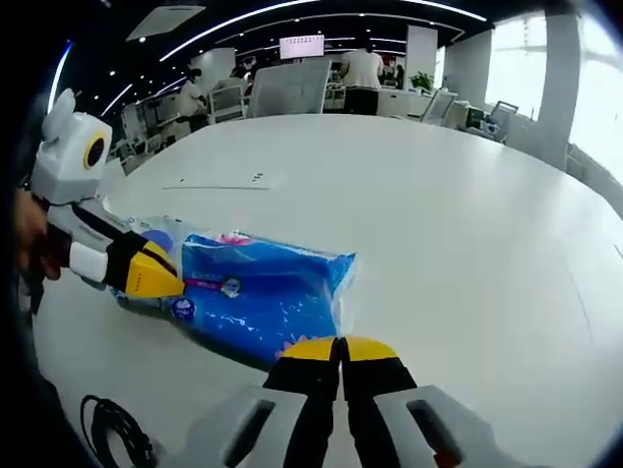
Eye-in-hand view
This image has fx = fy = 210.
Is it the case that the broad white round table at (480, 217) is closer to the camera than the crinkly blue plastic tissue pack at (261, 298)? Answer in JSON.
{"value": false}

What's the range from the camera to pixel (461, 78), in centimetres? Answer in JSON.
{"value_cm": 246.9}

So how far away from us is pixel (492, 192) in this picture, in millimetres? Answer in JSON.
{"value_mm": 287}

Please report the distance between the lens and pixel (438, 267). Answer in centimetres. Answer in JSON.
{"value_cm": 18.4}

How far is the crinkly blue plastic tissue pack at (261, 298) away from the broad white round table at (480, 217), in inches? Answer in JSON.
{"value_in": 11.7}

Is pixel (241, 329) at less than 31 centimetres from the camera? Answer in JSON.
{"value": true}

